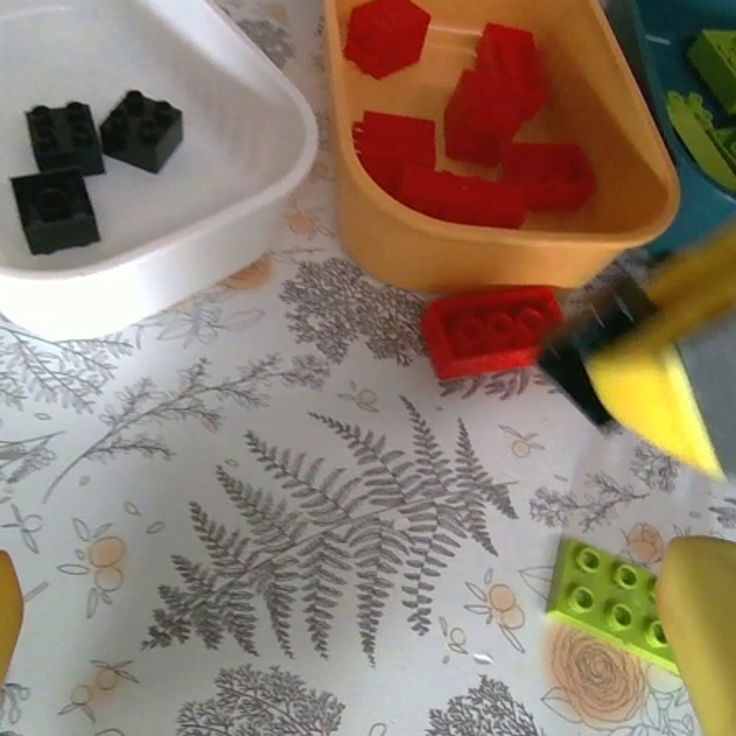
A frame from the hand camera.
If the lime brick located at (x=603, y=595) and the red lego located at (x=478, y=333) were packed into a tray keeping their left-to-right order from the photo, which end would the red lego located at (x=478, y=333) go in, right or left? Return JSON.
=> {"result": "left"}
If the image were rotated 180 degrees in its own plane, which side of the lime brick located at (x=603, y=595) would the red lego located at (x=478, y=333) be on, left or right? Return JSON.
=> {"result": "right"}
